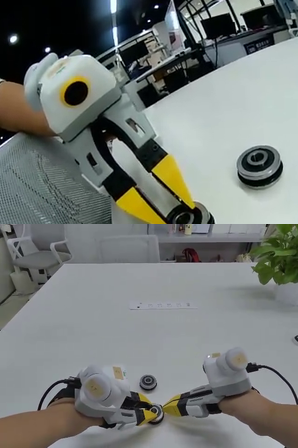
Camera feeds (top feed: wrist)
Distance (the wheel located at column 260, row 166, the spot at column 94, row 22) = 4445 millimeters.
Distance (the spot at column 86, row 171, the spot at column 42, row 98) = 73 millimeters.
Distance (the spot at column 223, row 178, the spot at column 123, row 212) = 131 millimeters.
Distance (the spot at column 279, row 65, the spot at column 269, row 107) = 246 millimeters.
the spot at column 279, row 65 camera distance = 369 millimeters.
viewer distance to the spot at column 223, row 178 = 158 millimeters.
